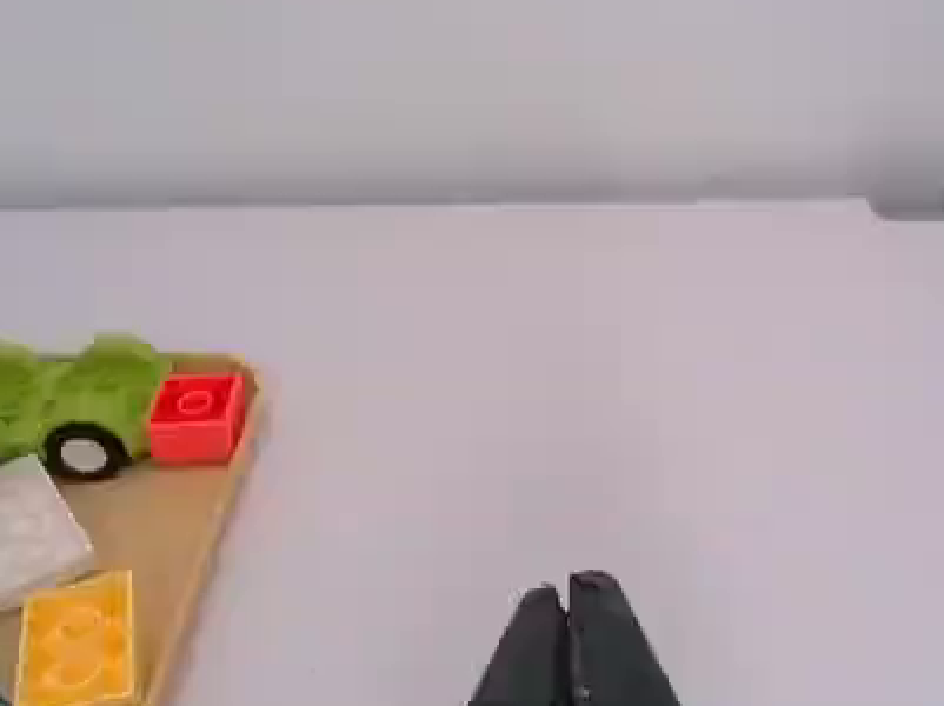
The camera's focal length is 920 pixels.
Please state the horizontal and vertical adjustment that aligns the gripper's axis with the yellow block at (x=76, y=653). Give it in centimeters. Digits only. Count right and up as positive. [-14.6, -14.2]
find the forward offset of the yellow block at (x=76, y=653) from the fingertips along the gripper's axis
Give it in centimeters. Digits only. 12.7
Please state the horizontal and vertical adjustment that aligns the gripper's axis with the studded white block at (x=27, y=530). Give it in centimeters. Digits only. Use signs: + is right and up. [-19.2, -14.4]
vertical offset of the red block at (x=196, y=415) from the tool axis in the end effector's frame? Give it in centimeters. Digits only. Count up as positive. -13.0
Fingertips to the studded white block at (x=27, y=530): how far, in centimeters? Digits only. 30.2
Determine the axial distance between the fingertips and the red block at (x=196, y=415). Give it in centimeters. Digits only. 23.6
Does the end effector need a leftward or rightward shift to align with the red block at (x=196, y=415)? left
